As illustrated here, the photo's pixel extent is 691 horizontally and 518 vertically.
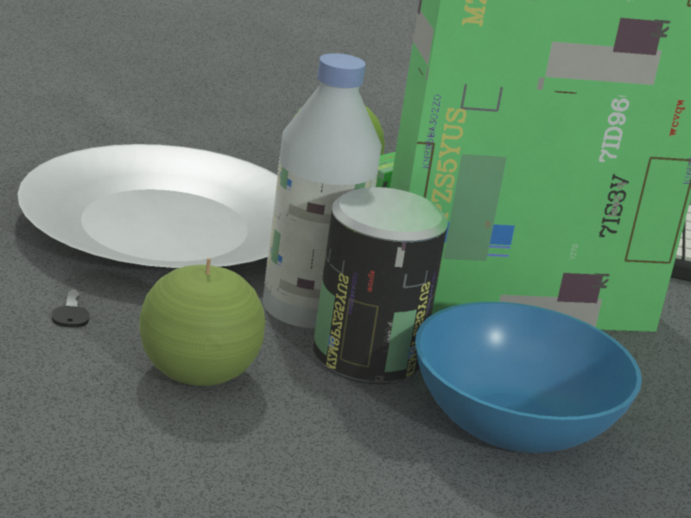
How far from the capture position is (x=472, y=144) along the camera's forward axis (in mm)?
931

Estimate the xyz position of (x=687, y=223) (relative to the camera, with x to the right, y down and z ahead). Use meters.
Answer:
(0.285, -0.030, 1.171)

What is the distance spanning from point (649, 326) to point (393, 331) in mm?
234

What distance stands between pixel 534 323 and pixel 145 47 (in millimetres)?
668

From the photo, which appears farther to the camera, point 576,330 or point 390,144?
point 390,144

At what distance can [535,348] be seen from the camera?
92.5 centimetres

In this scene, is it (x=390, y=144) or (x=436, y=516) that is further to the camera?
(x=390, y=144)

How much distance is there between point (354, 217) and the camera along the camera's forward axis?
34.17 inches

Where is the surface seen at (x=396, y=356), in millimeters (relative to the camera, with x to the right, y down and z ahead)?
(33, 63, 896)

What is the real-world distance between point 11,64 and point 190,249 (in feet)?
1.37

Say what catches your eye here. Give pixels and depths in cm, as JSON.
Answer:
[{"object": "can", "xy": [377, 283], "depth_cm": 86.9}, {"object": "bottle", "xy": [312, 184], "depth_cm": 91.5}]

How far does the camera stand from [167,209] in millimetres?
1093

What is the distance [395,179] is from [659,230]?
0.620 ft

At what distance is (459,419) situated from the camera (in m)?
0.83

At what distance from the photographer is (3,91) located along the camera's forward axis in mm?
1282

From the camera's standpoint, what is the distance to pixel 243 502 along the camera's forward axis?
2.542 ft

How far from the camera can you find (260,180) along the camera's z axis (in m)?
1.13

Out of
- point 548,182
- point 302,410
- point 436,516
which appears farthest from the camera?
point 548,182
